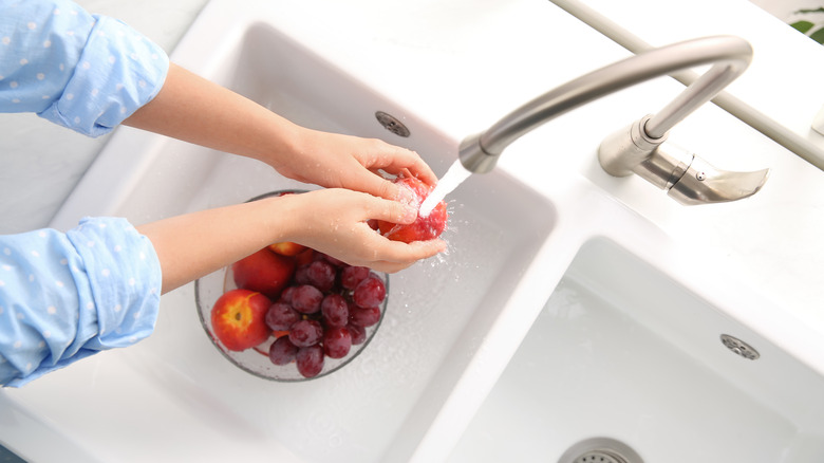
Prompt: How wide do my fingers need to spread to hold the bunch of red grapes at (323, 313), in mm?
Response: approximately 98 millimeters

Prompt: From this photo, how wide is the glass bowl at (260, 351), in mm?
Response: approximately 213 millimeters

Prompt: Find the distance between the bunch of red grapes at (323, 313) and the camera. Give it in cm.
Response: approximately 92.2 centimeters

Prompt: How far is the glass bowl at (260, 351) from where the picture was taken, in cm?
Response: approximately 95.7 centimeters

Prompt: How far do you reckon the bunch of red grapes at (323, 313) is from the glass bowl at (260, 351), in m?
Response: approximately 0.096 meters

